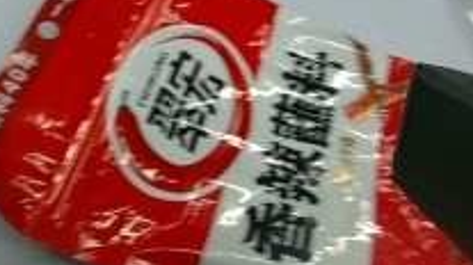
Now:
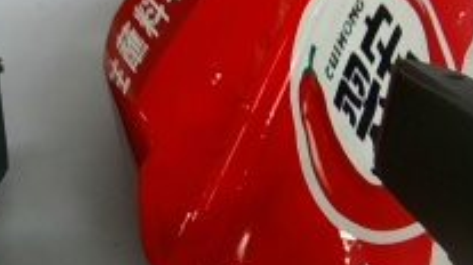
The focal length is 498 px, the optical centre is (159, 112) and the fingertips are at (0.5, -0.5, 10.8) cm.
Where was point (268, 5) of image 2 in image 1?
[85, 76]
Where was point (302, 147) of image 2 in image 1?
[118, 153]
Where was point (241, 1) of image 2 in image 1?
[63, 79]
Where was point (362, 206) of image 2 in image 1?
[169, 180]
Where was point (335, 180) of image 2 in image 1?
[147, 168]
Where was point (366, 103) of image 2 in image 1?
[175, 116]
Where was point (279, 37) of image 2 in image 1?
[96, 93]
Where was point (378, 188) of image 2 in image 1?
[181, 167]
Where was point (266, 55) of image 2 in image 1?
[86, 106]
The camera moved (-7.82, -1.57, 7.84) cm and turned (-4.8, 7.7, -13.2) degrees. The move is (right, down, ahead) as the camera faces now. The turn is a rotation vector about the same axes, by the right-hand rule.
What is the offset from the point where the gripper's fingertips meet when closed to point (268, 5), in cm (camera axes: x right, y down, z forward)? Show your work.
Same point in image 1: (85, 76)
Lens distortion: small
Without the rotation = (85, 76) rotated by (4.8, -7.7, 13.2) degrees = (30, 8)
Parallax in x = 30 - 268 = -238 px
Pixels from centre = 30 - 159 = -129 px
Depth = (focal length * move right - pixels from centre * move ahead) / parallax = (498 * (-7.82) - (-129) * 7.84) / (-238) = (-3894.36 - (-1011.36)) / (-238) = -2883 / (-238) = 12.1 cm
Right of the camera = (x - centre x) * depth / focal length = (268 - 159) * 12.1 / 498 = 2.6 cm
Down from the camera = (y - centre y) * depth / focal length = (5 - 112) * 12.1 / 498 = -2.6 cm
From the fingertips = (right, down, depth) - fingertips = (2.6, -2.6, 12.1) - (0.5, -0.5, 10.8) = (2.1, -2.1, 1.3) cm
Between the fingers? no
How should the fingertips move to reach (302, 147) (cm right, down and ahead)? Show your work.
Same point in image 1: (118, 153)
Lens distortion: small
Without the rotation = (118, 153) rotated by (4.8, -7.7, 13.2) degrees = (47, 93)
Parallax in x = 47 - 302 = -255 px
Pixels from centre = 47 - 159 = -112 px
Depth = (focal length * move right - pixels from centre * move ahead) / parallax = (498 * (-7.82) - (-112) * 7.84) / (-255) = (-3894.36 - (-878.08)) / (-255) = -3016.28 / (-255) = 11.8 cm
Right of the camera = (x - centre x) * depth / focal length = (302 - 159) * 11.8 / 498 = 3.4 cm
Down from the camera = (y - centre y) * depth / focal length = (147 - 112) * 11.8 / 498 = 0.8 cm
From the fingertips = (right, down, depth) - fingertips = (3.4, 0.8, 11.8) - (0.5, -0.5, 10.8) = (2.9, 1.3, 1.0) cm
Between the fingers? maybe
